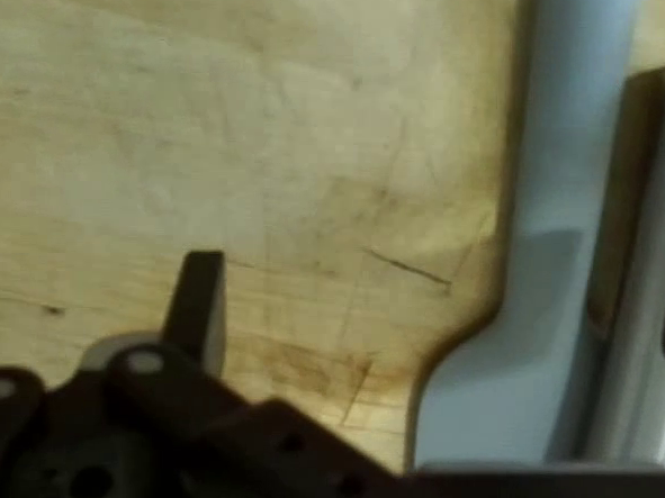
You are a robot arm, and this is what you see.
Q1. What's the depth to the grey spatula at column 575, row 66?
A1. It's about 16.5 centimeters away.

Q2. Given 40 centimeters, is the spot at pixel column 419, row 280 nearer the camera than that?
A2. yes

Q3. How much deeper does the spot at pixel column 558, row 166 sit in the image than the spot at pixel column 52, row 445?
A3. Around 7.1 centimeters deeper.

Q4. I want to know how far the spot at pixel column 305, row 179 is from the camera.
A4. 17.6 centimeters from the camera.

